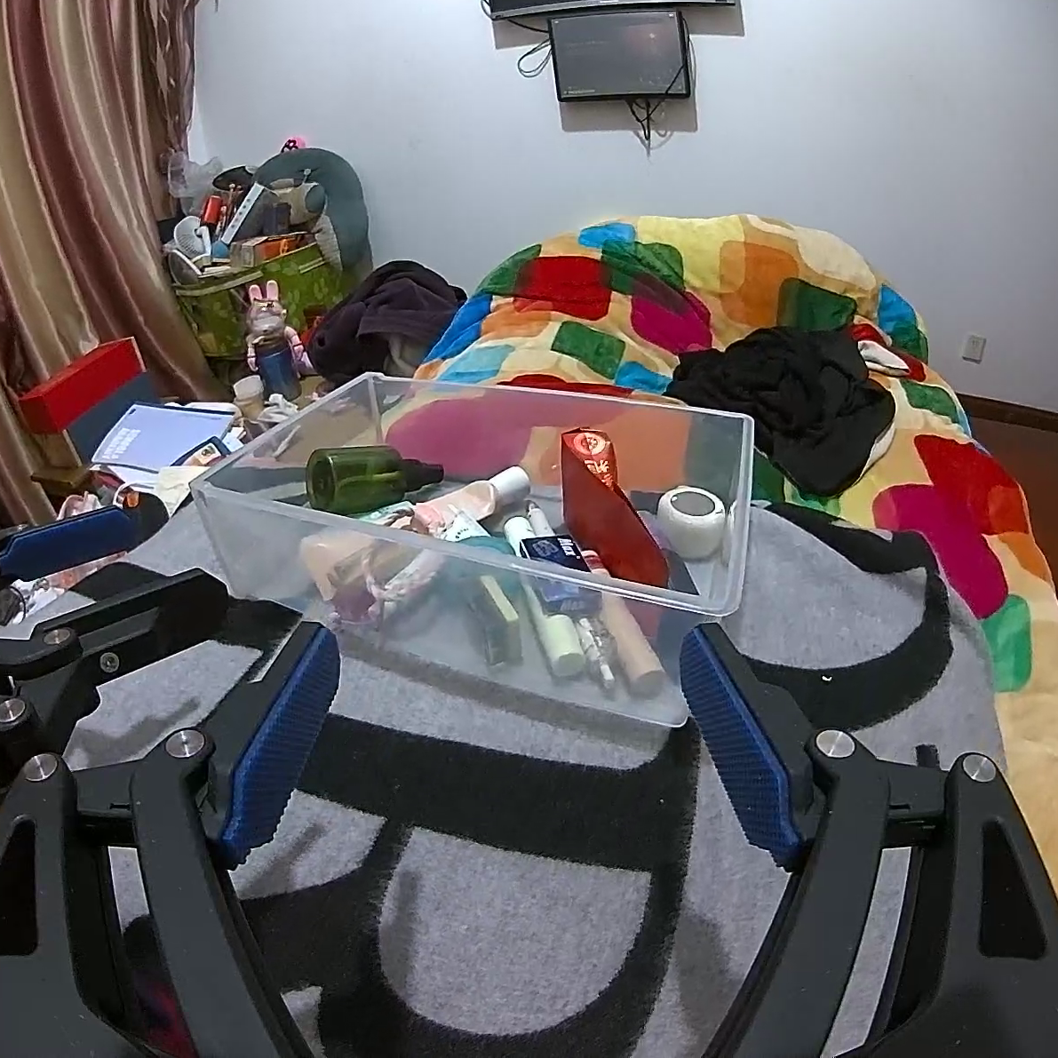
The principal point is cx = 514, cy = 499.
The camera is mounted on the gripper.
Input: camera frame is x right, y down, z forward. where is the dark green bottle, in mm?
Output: (-89, -6, 309)
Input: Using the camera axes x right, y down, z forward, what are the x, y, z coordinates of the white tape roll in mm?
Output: (107, 13, 303)
